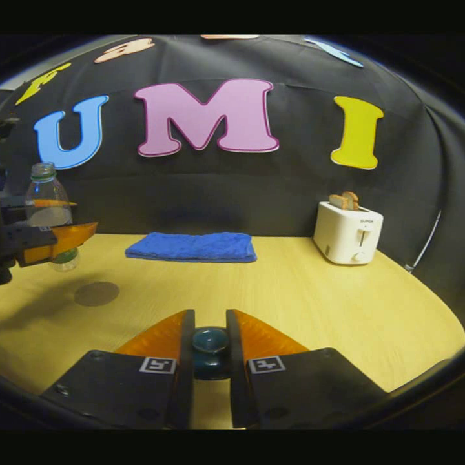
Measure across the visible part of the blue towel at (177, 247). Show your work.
Real span ≈ 35.8 cm
Endpoints: (129, 247), (252, 247)
Span in pixels = 252 − 129 = 123 px
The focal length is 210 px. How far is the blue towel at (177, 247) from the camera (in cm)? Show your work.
Distance = focal length × real span / span in pixels = 210 × 35.8 / 123 = 61.1 cm
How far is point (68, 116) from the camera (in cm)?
48.0
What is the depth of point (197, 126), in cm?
50.5
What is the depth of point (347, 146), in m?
0.456
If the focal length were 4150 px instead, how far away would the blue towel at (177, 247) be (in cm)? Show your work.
Distance = focal length × real span / span in pixels = 4150 × 35.8 / 123 = 1207.9 cm
